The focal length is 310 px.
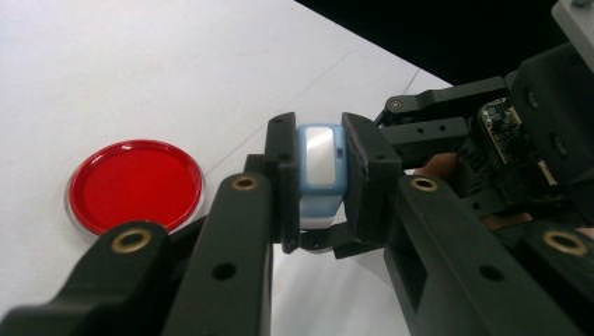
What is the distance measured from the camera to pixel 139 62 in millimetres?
283

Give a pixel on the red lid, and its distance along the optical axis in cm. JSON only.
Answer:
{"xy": [132, 184], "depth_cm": 19.3}

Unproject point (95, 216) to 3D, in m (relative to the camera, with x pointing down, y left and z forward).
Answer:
(0.028, 0.116, 0.173)

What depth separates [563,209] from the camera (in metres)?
0.12

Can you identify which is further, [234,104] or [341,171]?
[234,104]

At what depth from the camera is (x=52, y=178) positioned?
0.633 feet

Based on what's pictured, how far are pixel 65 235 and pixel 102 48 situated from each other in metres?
0.19

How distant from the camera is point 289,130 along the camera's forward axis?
103mm

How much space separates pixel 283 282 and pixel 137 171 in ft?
0.39

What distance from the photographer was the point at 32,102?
0.731 ft

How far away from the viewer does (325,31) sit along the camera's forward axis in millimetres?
432

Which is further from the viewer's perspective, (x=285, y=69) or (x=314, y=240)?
(x=285, y=69)

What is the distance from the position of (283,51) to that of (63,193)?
0.894 ft

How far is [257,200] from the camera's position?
73 millimetres

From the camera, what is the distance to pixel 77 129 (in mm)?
220

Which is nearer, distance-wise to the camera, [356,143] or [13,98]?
[356,143]

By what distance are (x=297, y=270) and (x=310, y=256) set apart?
0.046 ft

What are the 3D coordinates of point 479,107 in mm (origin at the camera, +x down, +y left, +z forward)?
(-29, -87, 145)
